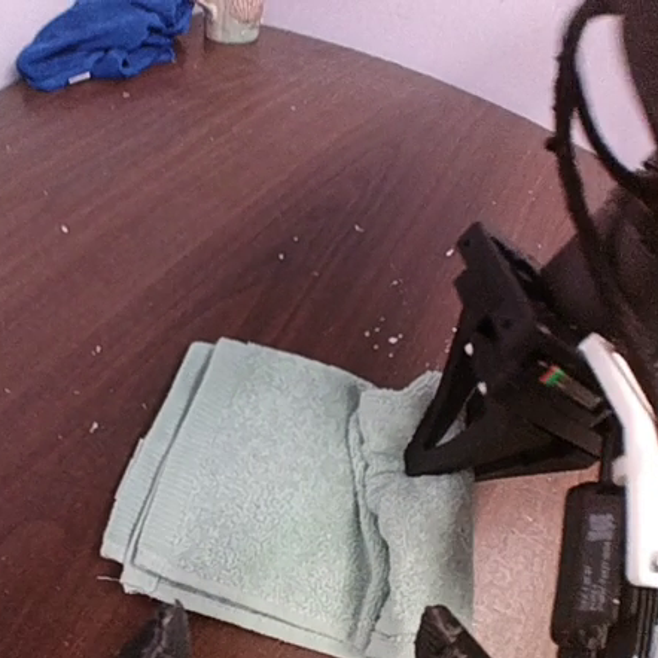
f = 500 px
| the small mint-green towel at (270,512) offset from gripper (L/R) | Left by 1.4 cm. |
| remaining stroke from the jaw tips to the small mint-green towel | 10.0 cm. |
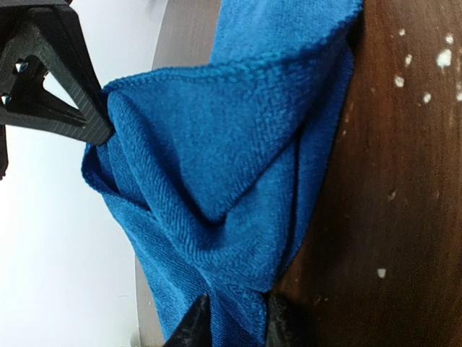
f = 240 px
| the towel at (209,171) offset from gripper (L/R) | Left by 1.1 cm. |
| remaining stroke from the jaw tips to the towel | 1.3 cm. |
